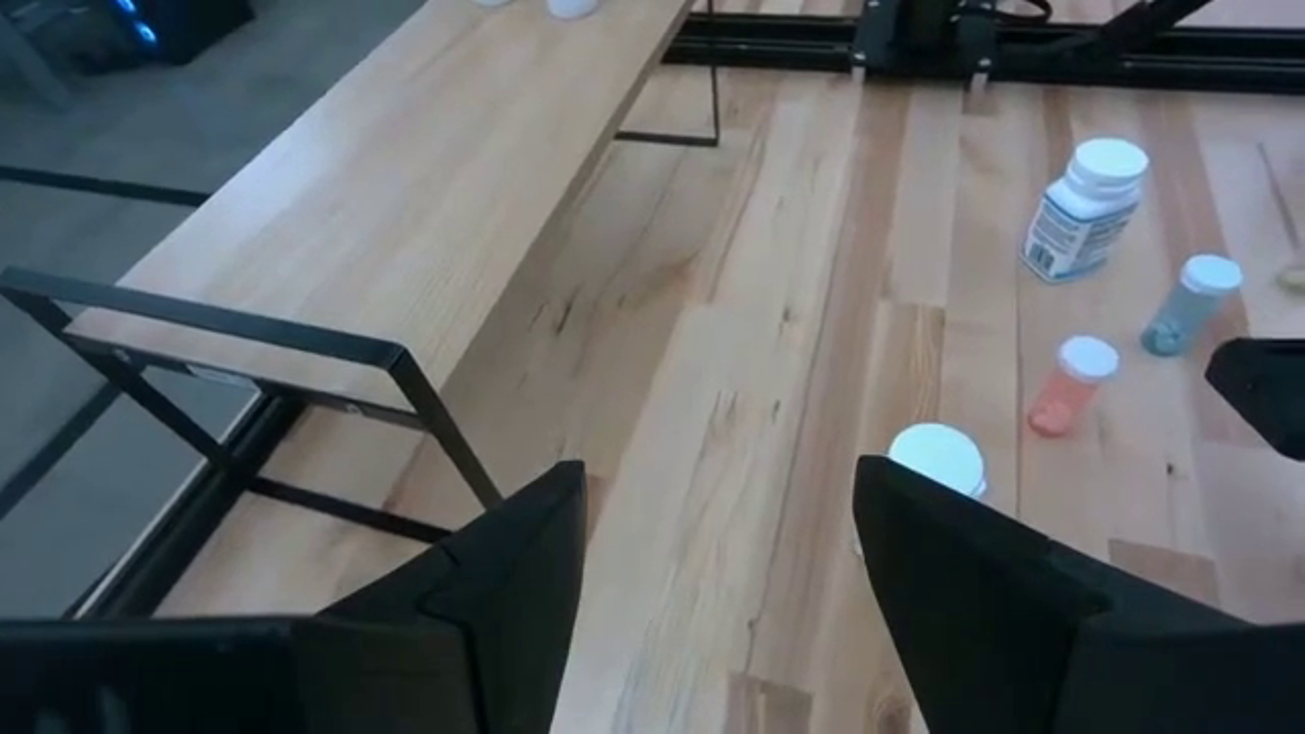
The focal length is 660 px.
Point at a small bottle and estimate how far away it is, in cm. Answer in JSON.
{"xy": [1212, 274], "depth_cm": 35.9}
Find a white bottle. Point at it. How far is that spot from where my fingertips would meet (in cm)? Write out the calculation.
Where the fingertips would meet: pixel (720, 489), depth ≈ 11.0 cm
White bottle: pixel (1089, 200), depth ≈ 40.1 cm
Forward = object depth - fingertip depth = 40.1 - 11.0 = 29.1 cm
Right of the fingertips ≈ 25.4 cm
Down from the fingertips ≈ -12.5 cm
Straight-line distance = √(forward² + right² + down²) = √(29.1² + 25.4² + (-12.5)²) = 40.6 cm
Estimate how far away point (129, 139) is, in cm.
260.2
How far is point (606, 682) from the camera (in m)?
0.323
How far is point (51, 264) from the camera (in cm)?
214.5
